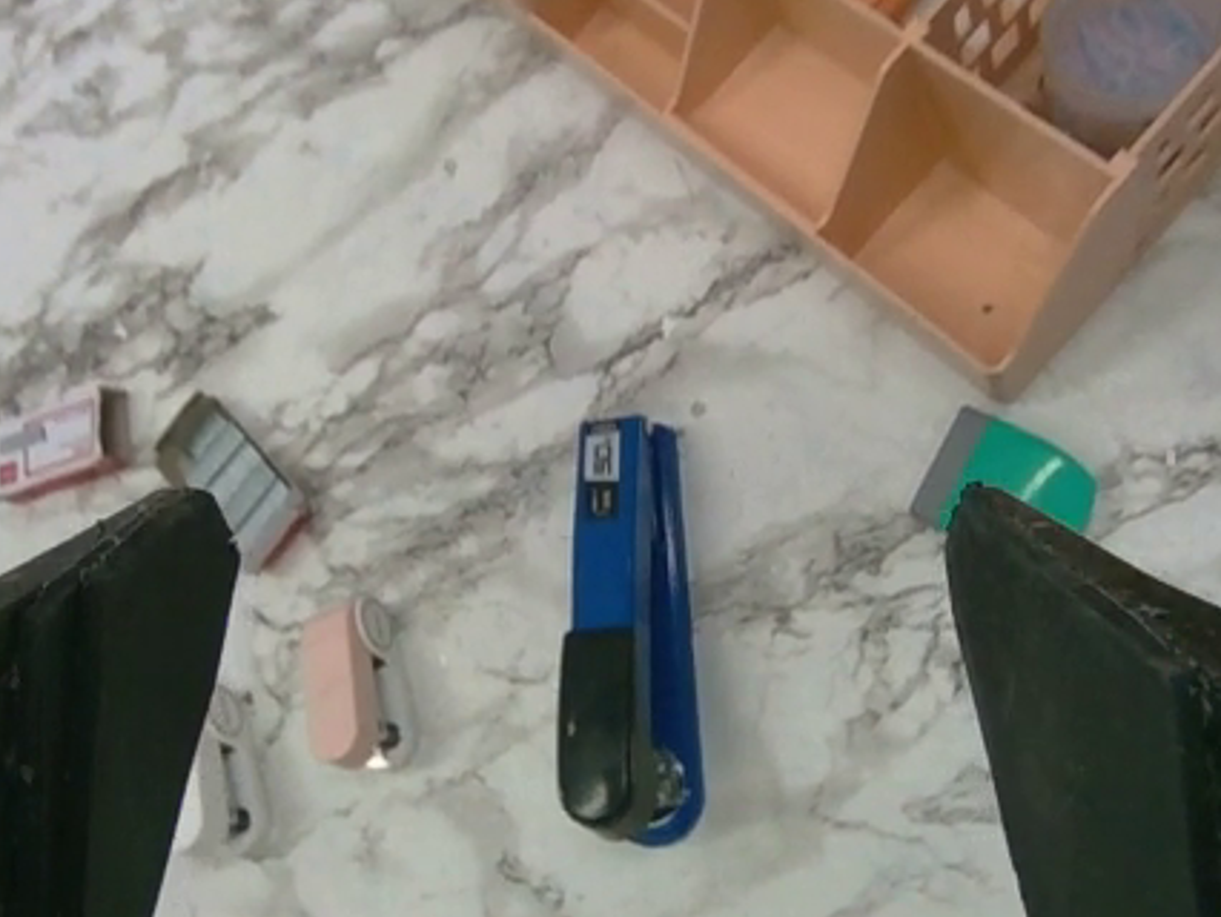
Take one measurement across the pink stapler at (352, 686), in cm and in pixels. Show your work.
Physical size ≈ 6.0 cm
Opposite edges: (337, 609), (368, 767)
Size in pixels = sqrt((368 - 337)^2 + (767 - 609)^2) = 161 px
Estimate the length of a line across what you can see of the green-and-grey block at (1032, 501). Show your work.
Physical size ≈ 5.3 cm
Opposite edges: (935, 458), (1087, 526)
Size in pixels = sqrt((1087 - 935)^2 + (526 - 458)^2) = 167 px
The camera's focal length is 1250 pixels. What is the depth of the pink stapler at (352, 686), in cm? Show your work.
Distance from the camera = focal length * physical size / size in pixels = 1250 * 6.0 / 161 = 46.6 cm
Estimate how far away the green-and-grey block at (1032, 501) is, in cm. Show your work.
Distance from the camera = focal length * physical size / size in pixels = 1250 * 5.3 / 167 = 39.7 cm
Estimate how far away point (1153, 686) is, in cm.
9.1
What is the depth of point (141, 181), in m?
0.62
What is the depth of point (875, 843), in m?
0.42
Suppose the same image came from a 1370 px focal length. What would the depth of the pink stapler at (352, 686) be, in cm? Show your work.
Distance from the camera = focal length * physical size / size in pixels = 1370 * 6.0 / 161 = 51.1 cm
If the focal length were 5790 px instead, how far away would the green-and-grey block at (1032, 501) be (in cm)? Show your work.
Distance from the camera = focal length * physical size / size in pixels = 5790 * 5.3 / 167 = 183.8 cm
